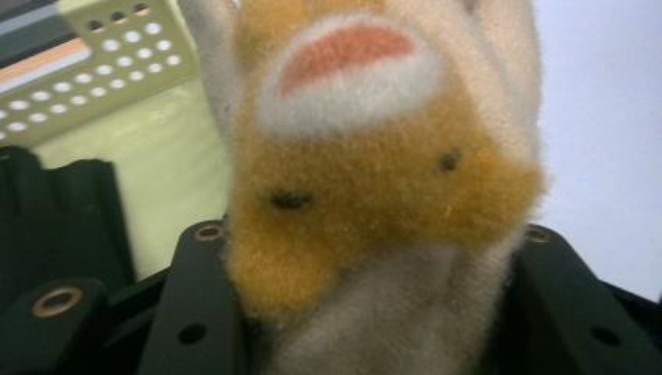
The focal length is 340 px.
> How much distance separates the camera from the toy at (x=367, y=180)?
I'd say 5.2 centimetres.
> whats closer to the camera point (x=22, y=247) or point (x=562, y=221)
Point (x=22, y=247) sits closer.
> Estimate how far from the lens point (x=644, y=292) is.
The camera is 22.9 centimetres from point (x=644, y=292).
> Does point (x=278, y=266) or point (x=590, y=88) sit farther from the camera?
point (x=590, y=88)
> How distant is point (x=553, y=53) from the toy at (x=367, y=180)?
Around 32.8 centimetres.
